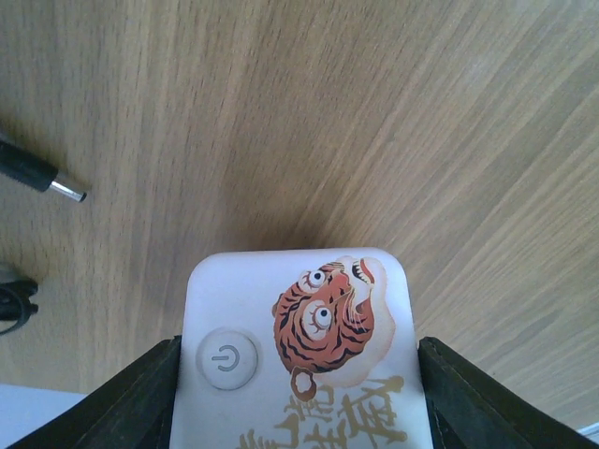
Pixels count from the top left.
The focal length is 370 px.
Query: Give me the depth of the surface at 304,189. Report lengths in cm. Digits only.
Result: 11.2
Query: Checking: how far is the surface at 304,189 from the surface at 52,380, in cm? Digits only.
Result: 18.5
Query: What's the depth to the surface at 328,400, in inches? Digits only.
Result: 3.1
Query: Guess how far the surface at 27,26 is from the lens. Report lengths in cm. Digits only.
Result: 8.1
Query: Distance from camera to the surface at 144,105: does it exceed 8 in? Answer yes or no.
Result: no
